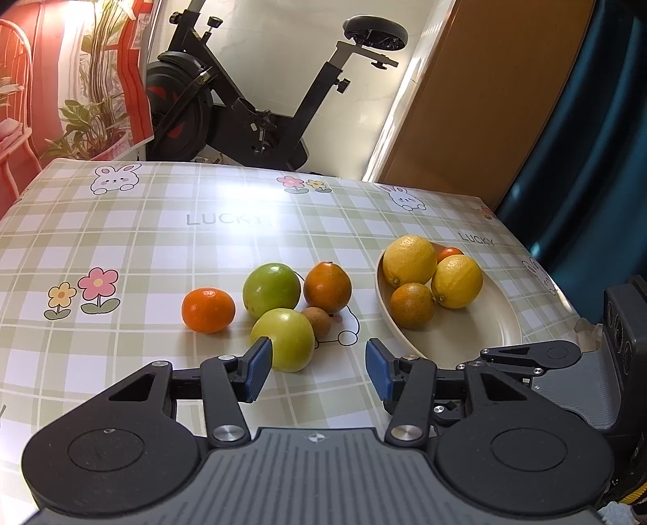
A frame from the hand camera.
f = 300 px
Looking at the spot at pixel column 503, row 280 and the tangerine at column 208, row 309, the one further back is the spot at pixel column 503, row 280.
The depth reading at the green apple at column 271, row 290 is 225 millimeters.
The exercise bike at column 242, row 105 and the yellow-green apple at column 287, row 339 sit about 777 millimeters from each other.
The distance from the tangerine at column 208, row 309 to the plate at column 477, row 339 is 274 millimeters.
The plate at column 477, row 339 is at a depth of 295 millimeters.
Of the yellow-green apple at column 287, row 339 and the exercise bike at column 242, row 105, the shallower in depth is the yellow-green apple.
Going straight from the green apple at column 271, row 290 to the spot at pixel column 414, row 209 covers 341 millimeters.
